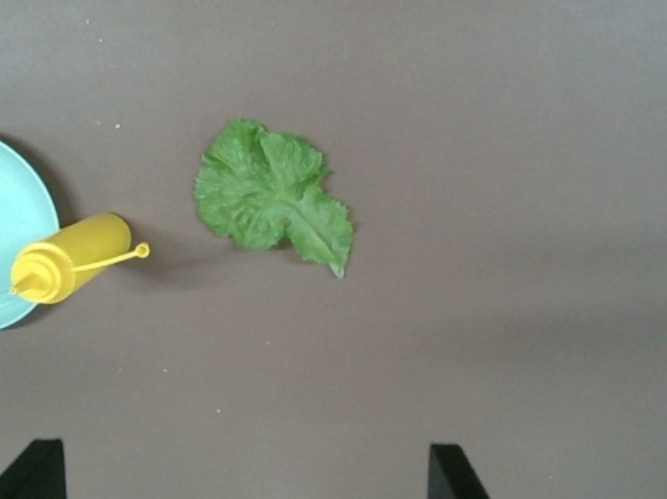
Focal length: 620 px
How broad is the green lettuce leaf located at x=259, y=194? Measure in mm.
141 mm.
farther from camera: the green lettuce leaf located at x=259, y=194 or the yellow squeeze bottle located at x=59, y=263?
The green lettuce leaf.
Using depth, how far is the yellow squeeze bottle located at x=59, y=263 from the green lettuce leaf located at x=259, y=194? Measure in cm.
19.1 cm.
